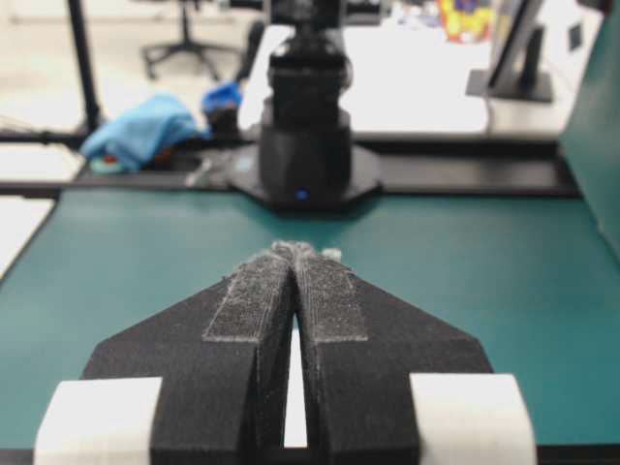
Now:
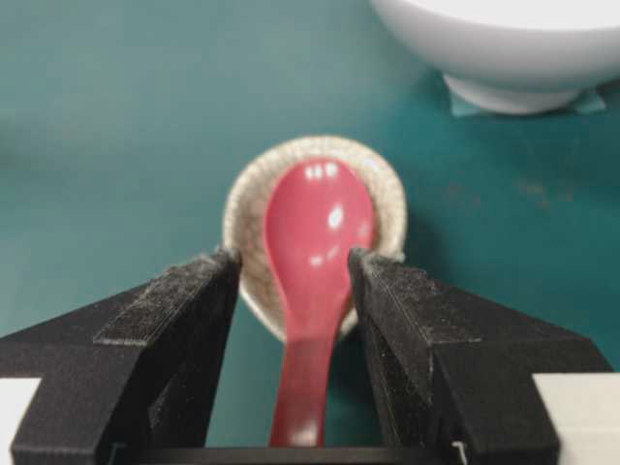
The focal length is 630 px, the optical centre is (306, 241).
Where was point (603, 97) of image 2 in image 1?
out of view
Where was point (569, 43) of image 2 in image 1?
out of view
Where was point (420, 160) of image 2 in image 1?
out of view
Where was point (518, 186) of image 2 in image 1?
out of view
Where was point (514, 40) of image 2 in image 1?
out of view
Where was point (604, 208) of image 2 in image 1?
out of view
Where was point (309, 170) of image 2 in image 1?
out of view
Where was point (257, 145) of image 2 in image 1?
out of view
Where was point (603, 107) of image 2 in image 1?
out of view
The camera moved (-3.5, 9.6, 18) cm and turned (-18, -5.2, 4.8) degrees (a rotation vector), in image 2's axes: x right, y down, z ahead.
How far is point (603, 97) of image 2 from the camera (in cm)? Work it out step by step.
In image 1: out of view, so can't triangulate
Estimated depth ~ 28.8 cm
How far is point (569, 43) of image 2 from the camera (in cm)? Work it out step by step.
In image 1: out of view, so can't triangulate
Estimated depth ~ 20.9 cm
